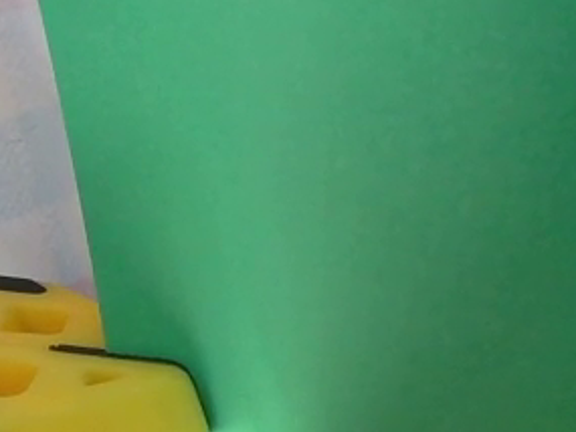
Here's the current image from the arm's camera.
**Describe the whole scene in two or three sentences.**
A plain green surface fills most of the view, with a brighter patch near the bottom. Yellow gripper fingers with black edging reach in at the lower left. A pale, mottled background in soft pinks and blues shows along the left edge.

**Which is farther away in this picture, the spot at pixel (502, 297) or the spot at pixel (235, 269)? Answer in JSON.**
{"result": "spot at pixel (235, 269)"}

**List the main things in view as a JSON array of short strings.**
["green flat surface", "yellow gripper fingers with black edges", "pale mottled background"]

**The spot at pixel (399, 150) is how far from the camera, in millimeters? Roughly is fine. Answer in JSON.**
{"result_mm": 74}

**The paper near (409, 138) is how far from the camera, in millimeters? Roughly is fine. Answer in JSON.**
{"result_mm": 73}

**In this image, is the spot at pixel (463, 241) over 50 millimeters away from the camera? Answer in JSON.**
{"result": true}

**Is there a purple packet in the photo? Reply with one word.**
No

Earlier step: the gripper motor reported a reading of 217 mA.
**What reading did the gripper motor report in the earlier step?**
The gripper motor reported 217 mA.

